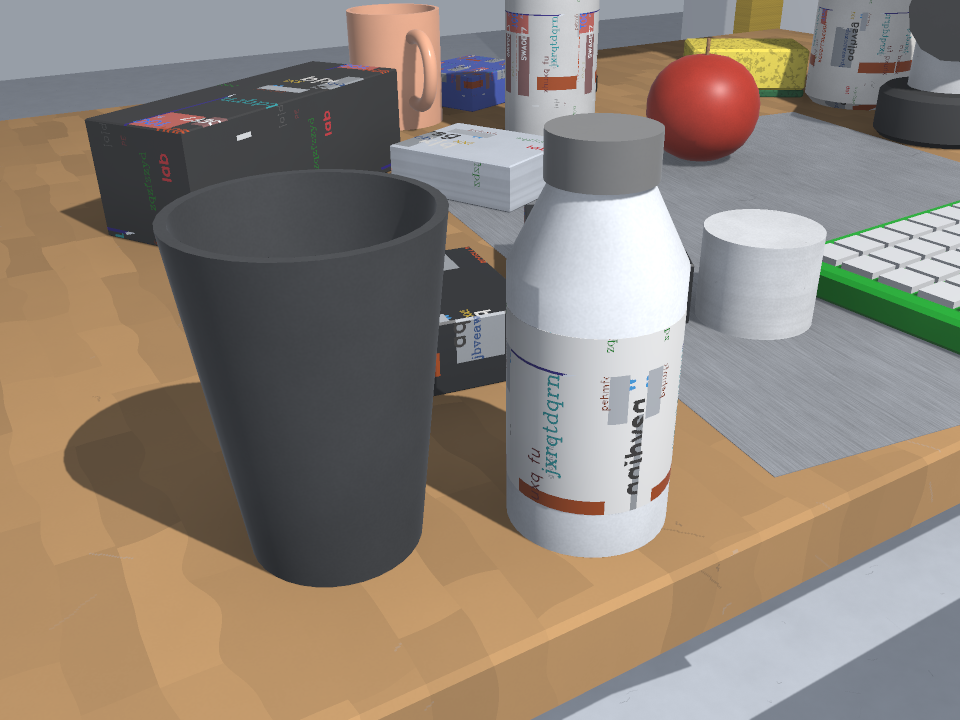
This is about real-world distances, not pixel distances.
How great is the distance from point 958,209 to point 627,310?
0.332m

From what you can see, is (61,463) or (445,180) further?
(445,180)

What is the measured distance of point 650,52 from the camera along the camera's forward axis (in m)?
1.017

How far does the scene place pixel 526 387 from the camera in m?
0.246

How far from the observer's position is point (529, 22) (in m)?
0.617

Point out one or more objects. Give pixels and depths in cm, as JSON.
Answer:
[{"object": "cylinder", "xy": [759, 273], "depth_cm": 36.9}]

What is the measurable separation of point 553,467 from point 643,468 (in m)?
0.025

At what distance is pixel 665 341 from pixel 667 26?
18.648 ft

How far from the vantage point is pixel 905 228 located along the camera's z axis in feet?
1.475

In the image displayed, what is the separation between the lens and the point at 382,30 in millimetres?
679

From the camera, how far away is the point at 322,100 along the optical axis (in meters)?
0.534

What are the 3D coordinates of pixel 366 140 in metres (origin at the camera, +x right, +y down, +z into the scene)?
(-0.072, -0.139, 0.580)

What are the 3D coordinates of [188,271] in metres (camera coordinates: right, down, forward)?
(-0.065, -0.020, 0.205)

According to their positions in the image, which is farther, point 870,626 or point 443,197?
point 870,626

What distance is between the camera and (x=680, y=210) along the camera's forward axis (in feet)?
1.744

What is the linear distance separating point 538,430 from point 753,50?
0.646m

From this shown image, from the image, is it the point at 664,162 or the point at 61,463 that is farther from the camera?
the point at 664,162

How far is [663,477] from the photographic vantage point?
0.855ft
